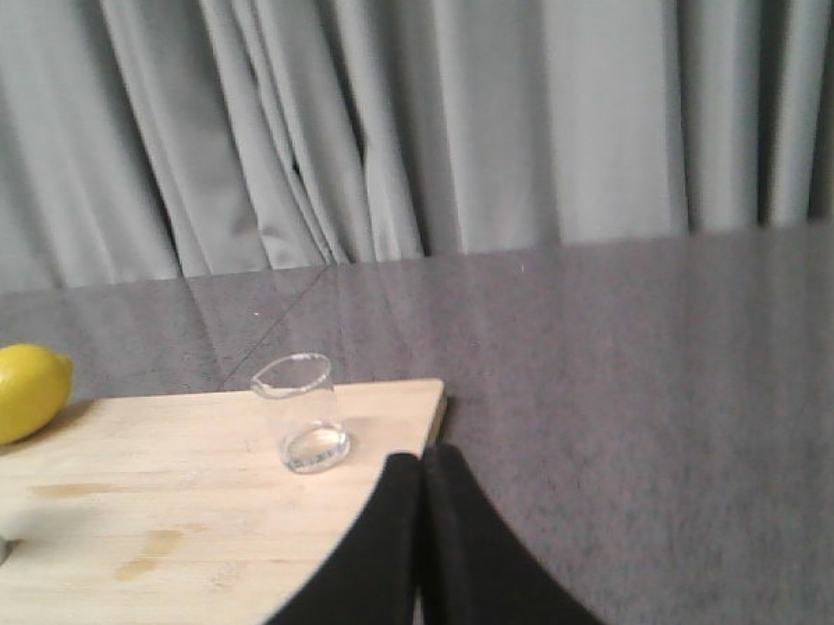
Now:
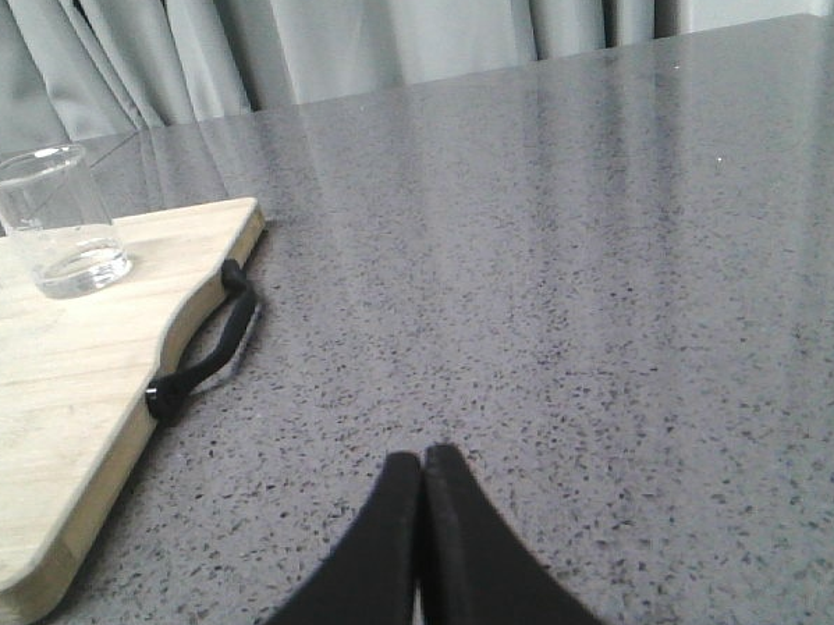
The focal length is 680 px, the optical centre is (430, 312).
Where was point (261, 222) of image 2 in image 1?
[445, 403]
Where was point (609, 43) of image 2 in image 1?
[760, 213]
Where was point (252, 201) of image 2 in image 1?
[440, 384]
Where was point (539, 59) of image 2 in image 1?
[691, 229]
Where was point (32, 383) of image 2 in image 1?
[292, 562]
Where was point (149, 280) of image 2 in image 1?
[366, 464]
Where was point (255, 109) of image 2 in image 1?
[427, 254]
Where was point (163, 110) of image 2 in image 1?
[349, 249]
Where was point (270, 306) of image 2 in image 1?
hidden
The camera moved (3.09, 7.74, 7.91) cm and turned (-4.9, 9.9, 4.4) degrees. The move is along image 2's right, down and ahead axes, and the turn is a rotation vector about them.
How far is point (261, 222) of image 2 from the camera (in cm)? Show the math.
In image 1: (445, 403)
Lens distortion: small
With the camera's turn undone = (445, 403) rotated by (4.9, -9.9, -4.4) degrees = (332, 348)
Parallax in y = 348 − 222 = 126 px
Pixels from centre = 348 − 312 = 36 px
Depth = (focal length × move down − pixels from centre × move ahead) ÷ parallax = (680 × 7.74 − 36 × 7.91) ÷ 126 = (5263.2 − 284.76) ÷ 126 = 4978.44 ÷ 126 = 39.5 cm
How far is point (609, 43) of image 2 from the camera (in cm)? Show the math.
In image 1: (760, 213)
Lens distortion: small
With the camera's turn undone = (760, 213) rotated by (4.9, -9.9, -4.4) degrees = (619, 141)
Parallax in y = 141 − 43 = 98 px
Pixels from centre = 141 − 312 = -171 px
Depth = (focal length × move down − pixels from centre × move ahead) ÷ parallax = (680 × 7.74 − (-171) × 7.91) ÷ 98 = (5263.2 − (-1352.61)) ÷ 98 = 6615.81 ÷ 98 = 67.5 cm
